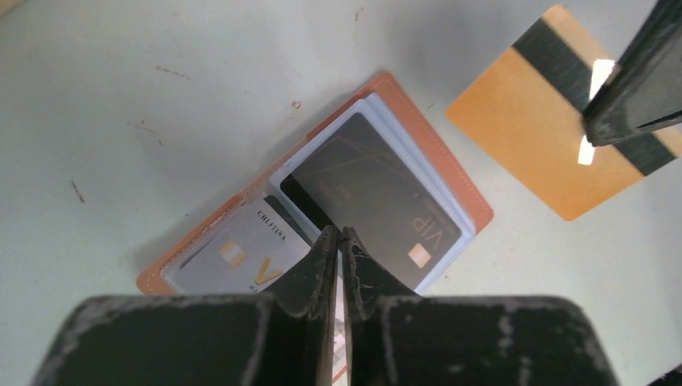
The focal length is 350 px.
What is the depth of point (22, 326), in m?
0.146
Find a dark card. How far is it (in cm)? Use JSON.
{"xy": [354, 188], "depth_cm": 16.9}
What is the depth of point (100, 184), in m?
0.151
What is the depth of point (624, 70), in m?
0.124
